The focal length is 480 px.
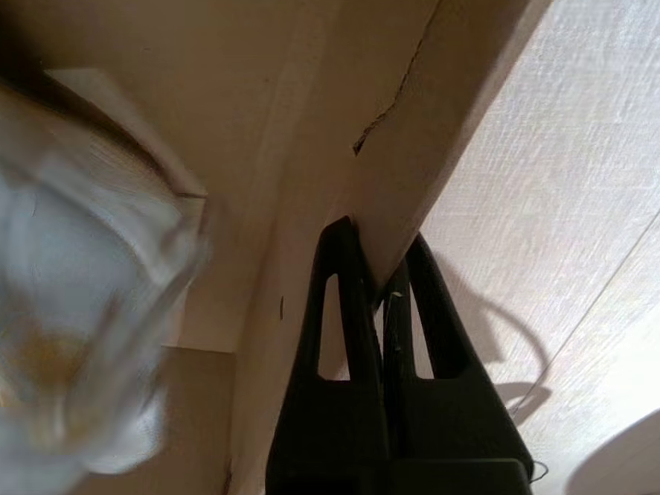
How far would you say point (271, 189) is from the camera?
229mm

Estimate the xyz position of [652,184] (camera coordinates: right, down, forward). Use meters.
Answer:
(0.173, -0.033, 0.255)

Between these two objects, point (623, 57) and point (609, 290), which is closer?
point (623, 57)

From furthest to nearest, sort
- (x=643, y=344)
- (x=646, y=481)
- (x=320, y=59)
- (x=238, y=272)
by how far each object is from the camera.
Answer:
(x=646, y=481)
(x=643, y=344)
(x=238, y=272)
(x=320, y=59)

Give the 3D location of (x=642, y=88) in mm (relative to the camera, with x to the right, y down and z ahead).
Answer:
(137, -70, 209)

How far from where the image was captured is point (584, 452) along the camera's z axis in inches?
20.44

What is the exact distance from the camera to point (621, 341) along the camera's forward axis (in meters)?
0.370

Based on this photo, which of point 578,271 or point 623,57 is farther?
point 578,271

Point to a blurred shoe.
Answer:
[0,277]

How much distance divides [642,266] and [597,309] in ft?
0.152

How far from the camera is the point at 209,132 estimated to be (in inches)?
8.18

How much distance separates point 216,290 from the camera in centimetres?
26.8

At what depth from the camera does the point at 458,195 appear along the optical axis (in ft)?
0.814

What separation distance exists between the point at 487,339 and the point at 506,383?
0.244ft

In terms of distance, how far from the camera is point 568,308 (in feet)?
1.105

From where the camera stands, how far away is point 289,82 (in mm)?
191

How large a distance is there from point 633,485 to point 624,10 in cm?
62.5

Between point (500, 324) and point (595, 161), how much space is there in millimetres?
146
